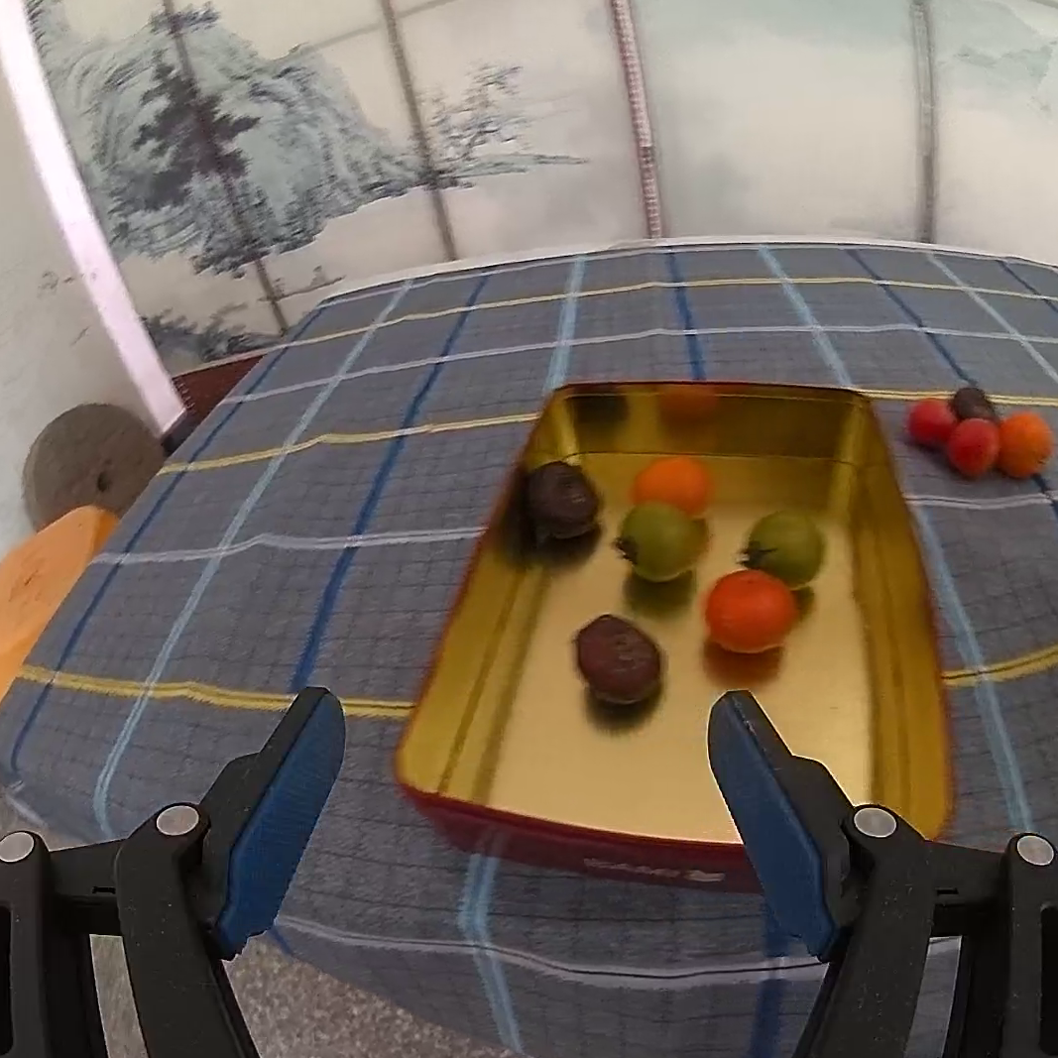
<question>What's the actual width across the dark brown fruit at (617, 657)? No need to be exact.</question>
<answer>3 centimeters</answer>
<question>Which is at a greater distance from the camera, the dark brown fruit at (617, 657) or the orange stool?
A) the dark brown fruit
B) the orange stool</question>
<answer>B) the orange stool</answer>
